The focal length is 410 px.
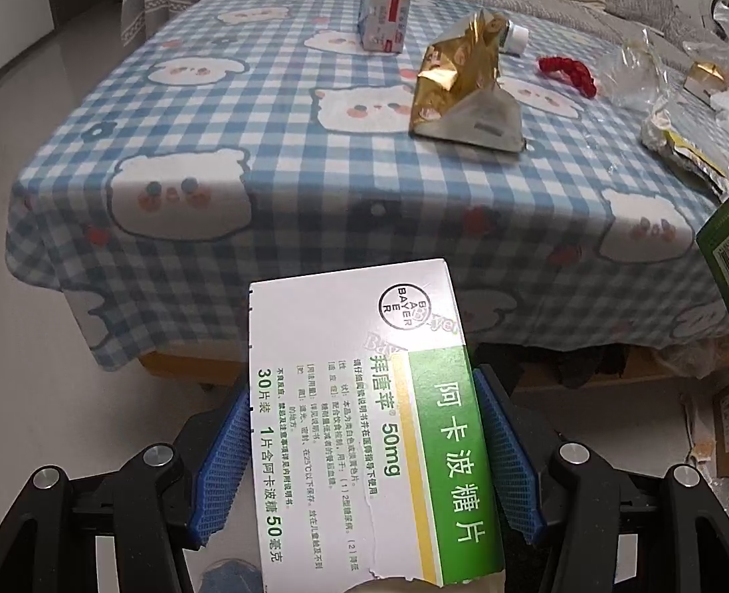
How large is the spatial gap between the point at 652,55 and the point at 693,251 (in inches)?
9.75

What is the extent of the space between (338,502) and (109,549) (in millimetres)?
639

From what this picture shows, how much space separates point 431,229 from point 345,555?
8.11 inches

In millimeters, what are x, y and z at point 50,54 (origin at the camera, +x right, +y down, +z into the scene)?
(-1987, -1485, 1649)

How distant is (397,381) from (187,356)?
43.7cm

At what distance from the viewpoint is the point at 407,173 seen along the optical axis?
246 mm

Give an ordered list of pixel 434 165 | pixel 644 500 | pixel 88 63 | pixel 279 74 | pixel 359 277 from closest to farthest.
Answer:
pixel 644 500 < pixel 359 277 < pixel 434 165 < pixel 279 74 < pixel 88 63

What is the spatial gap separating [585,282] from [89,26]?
3.259m

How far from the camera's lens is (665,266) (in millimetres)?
285

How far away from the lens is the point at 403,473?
0.094 meters

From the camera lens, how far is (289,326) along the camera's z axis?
0.114 meters

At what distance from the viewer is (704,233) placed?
0.161 metres

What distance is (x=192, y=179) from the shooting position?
0.228 m

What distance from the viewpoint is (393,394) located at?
10.4cm

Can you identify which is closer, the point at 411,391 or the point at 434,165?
the point at 411,391

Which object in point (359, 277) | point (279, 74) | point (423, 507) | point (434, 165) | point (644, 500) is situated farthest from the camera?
point (279, 74)

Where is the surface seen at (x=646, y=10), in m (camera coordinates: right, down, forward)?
(1.348, -1.330, 1.224)

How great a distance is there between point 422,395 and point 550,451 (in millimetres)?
37

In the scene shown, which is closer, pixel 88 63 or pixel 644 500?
pixel 644 500

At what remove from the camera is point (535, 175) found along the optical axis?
26.2 centimetres

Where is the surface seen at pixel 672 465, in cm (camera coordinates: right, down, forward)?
(60.5, 34.2, 58.7)

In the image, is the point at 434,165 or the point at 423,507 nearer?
the point at 423,507

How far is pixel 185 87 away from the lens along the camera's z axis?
0.301m
